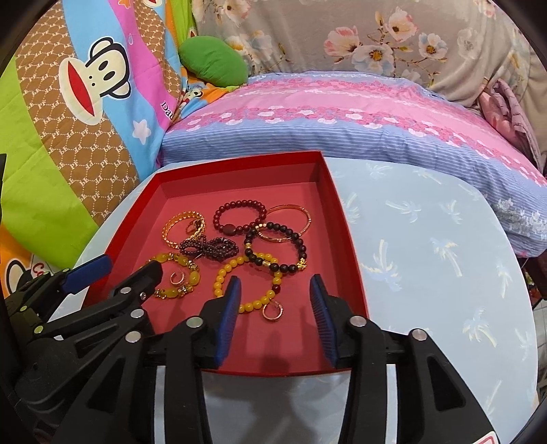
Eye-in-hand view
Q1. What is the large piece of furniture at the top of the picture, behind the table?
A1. It is a bed with a pink and blue patterned cover.

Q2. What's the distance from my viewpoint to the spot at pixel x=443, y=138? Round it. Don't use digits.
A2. thirty-two centimetres

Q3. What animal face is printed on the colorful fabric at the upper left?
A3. A cartoon monkey face is printed on it.

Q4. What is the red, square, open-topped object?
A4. A tray or shallow box

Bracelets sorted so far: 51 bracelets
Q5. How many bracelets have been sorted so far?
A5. So far, 51 bracelets have been sorted.

